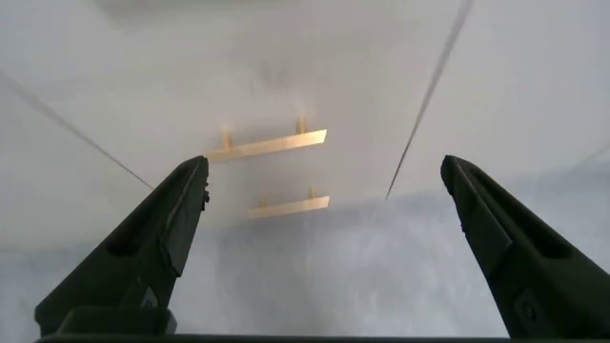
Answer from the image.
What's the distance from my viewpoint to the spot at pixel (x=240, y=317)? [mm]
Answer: 704
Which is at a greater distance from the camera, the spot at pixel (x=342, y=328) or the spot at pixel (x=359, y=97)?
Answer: spot at pixel (x=342, y=328)
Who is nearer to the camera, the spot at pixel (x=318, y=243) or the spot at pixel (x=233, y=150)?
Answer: spot at pixel (x=233, y=150)
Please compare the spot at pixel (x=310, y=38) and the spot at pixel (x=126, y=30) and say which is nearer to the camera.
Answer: spot at pixel (x=126, y=30)
